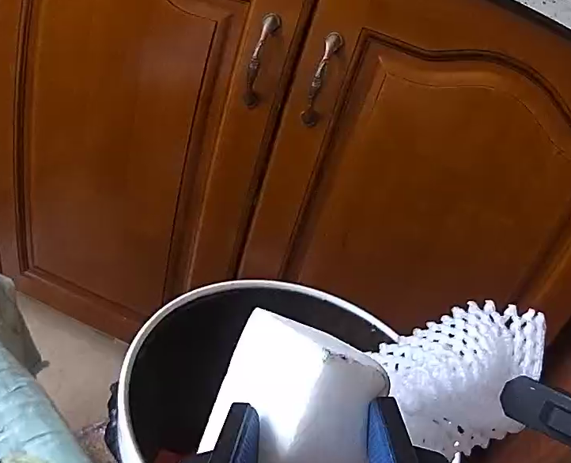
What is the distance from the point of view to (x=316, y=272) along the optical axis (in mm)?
651

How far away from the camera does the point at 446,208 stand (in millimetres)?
559

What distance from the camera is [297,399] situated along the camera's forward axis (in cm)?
10.7

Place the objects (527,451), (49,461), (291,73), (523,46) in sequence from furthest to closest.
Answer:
(527,451) → (291,73) → (523,46) → (49,461)

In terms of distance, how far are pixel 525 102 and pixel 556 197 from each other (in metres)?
0.122

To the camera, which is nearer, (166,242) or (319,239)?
(319,239)

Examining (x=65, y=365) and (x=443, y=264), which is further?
(x=65, y=365)

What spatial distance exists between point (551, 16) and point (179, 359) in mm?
450

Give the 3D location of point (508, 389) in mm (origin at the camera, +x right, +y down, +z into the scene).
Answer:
(93, 64, 180)

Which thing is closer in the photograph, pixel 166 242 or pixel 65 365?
pixel 166 242

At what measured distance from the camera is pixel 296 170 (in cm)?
58.4

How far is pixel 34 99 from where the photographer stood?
62.5 cm

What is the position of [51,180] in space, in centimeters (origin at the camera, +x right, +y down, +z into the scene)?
(-35.8, -8.6, 68.6)

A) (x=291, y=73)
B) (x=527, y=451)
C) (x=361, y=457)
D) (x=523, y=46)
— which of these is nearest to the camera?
(x=361, y=457)

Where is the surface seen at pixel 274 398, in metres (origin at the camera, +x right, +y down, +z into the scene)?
(-0.003, 0.040, 0.111)

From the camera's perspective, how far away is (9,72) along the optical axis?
2.000ft

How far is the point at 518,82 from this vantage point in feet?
1.532

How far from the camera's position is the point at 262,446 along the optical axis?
0.353ft

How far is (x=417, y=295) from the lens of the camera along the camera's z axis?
2.050ft

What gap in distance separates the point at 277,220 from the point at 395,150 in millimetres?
176

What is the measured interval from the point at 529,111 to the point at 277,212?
0.328 metres

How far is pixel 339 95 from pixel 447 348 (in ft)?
1.287

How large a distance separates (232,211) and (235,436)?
0.539 m
